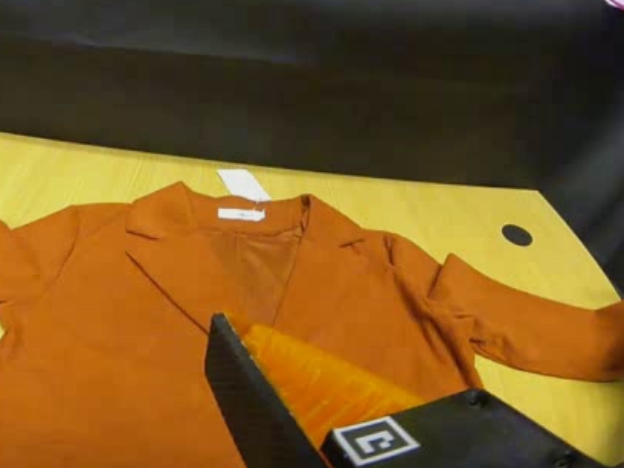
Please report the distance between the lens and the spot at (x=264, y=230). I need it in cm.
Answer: around 56.4 centimetres
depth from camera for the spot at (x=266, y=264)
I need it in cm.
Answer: around 51.4 centimetres
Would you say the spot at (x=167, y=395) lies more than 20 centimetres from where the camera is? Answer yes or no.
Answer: yes
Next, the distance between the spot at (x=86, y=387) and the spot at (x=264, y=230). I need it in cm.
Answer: around 29.2 centimetres
